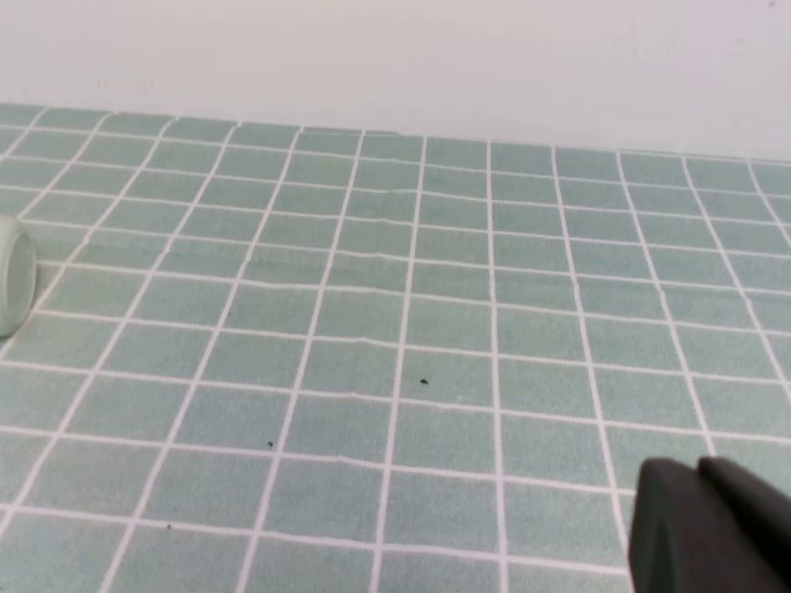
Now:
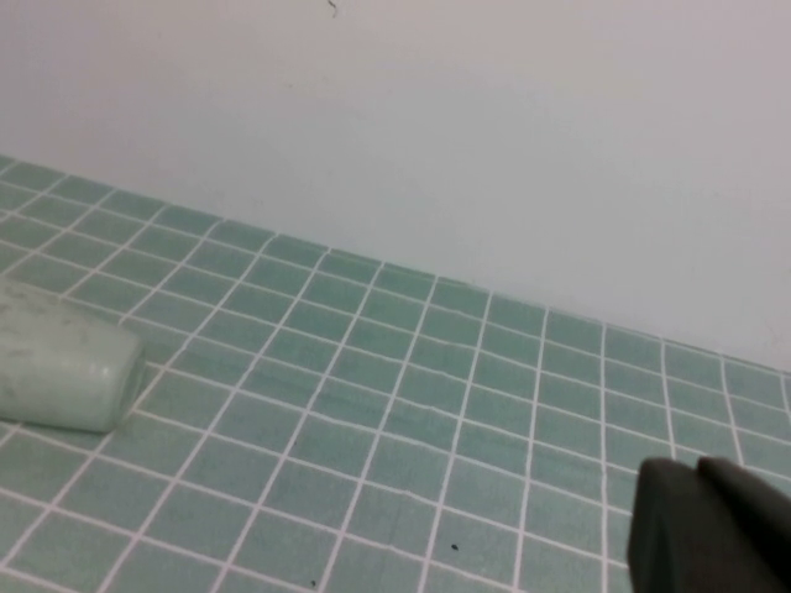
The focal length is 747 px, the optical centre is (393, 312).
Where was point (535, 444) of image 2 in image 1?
[497, 270]
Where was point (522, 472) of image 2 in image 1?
[486, 298]
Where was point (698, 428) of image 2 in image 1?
[669, 225]
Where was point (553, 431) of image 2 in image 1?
[514, 255]
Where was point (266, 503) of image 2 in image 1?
[204, 377]
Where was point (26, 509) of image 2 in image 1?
out of view
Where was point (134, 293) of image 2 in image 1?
[22, 197]
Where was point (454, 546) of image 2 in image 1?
[423, 381]
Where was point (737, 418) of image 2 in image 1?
[708, 209]
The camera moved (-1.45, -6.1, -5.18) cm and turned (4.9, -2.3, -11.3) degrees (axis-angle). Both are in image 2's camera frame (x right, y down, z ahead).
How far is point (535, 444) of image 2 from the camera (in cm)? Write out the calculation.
Same point in image 1: (497, 270)
Lens distortion: small
With the camera's turn undone = (497, 270) rotated by (-4.9, 2.3, 11.3) degrees = (528, 358)
Disparity in y = 358 - 444 = -86 px
Pixels from centre = 358 - 312 = 46 px
Depth = (focal length · move down - pixels from centre · move ahead) / disparity = (747 · (-6.1) - 46 · (-5.18)) / (-86) = (-4556.7 - (-238.28)) / (-86) = -4318.42 / (-86) = 50.2 cm
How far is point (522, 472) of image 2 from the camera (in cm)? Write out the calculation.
Same point in image 1: (486, 298)
Lens distortion: small
With the camera's turn undone = (486, 298) rotated by (-4.9, 2.3, 11.3) degrees = (511, 383)
Disparity in y = 383 - 472 = -89 px
Pixels from centre = 383 - 312 = 71 px
Depth = (focal length · move down - pixels from centre · move ahead) / disparity = (747 · (-6.1) - 71 · (-5.18)) / (-89) = (-4556.7 - (-367.78)) / (-89) = -4188.92 / (-89) = 47.1 cm
